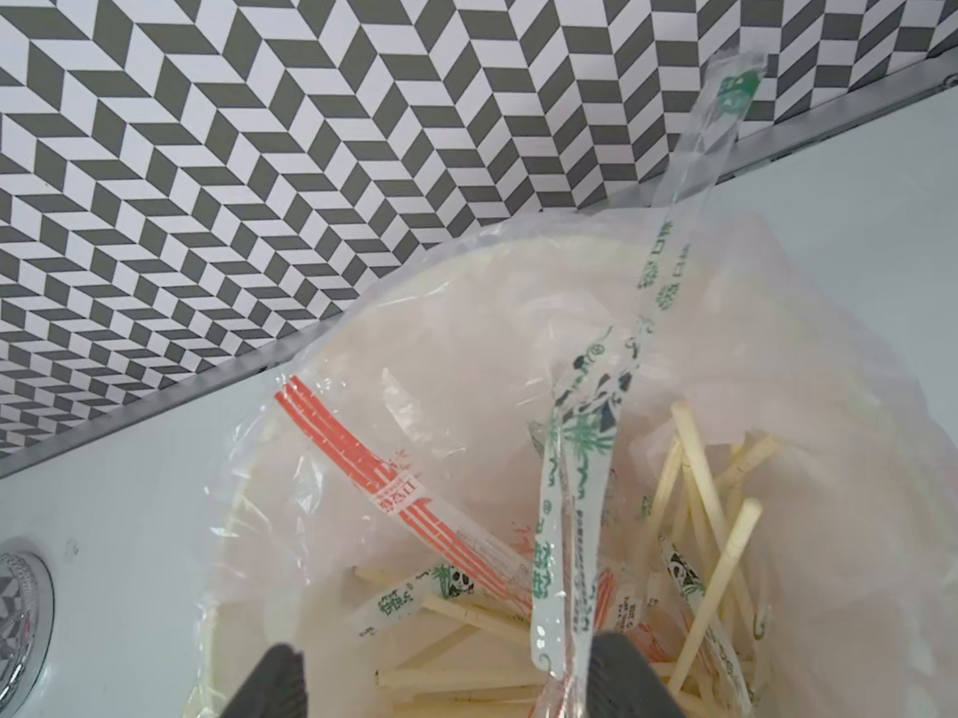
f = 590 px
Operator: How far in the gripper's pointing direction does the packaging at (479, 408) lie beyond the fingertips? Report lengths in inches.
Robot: About 4.9 in along the axis.
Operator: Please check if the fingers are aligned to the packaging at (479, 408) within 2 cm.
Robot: No
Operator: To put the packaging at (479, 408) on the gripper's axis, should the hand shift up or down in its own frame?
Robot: It's down.
